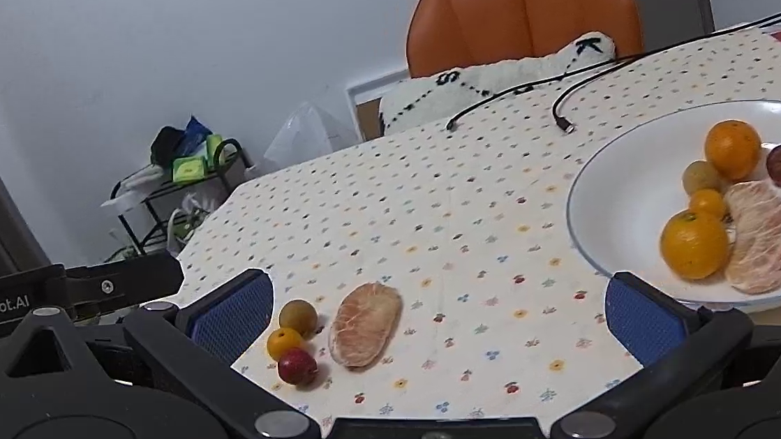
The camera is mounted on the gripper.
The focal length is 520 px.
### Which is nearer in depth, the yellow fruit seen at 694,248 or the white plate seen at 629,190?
The yellow fruit is closer.

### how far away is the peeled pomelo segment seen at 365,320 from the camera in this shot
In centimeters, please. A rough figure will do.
It's 32 centimeters away.

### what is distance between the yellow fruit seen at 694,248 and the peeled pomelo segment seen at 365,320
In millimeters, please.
The distance is about 201 millimeters.

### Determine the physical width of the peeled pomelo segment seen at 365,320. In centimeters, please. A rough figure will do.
That'd be about 4 centimeters.

